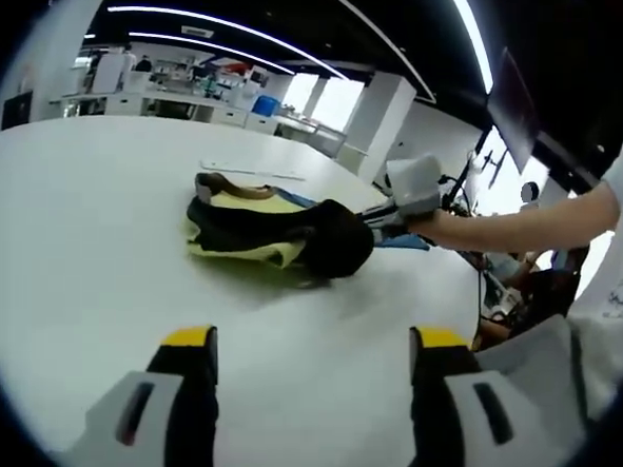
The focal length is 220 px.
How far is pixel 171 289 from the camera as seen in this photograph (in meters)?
0.176

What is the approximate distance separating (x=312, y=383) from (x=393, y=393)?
88 mm

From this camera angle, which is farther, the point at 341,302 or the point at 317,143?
the point at 317,143

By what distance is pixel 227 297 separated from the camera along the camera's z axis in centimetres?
20.1

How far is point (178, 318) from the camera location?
6.18 inches

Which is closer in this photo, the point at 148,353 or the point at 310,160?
the point at 148,353

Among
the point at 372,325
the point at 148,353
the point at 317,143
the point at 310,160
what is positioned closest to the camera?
the point at 148,353

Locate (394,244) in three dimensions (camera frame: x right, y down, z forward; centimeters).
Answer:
(19.2, 2.4, 48.8)

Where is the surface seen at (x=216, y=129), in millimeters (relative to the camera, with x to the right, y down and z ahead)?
(-410, -452, 823)

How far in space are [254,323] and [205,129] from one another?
845 millimetres

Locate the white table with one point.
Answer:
(80, 241)

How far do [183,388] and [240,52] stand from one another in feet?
25.077

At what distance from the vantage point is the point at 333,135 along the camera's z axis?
2761 millimetres

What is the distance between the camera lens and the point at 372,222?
1.071 feet

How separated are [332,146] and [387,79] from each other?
258.3 centimetres

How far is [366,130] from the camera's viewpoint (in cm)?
414.4

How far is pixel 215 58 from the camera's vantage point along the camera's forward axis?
188.65 inches

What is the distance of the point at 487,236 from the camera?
0.820ft
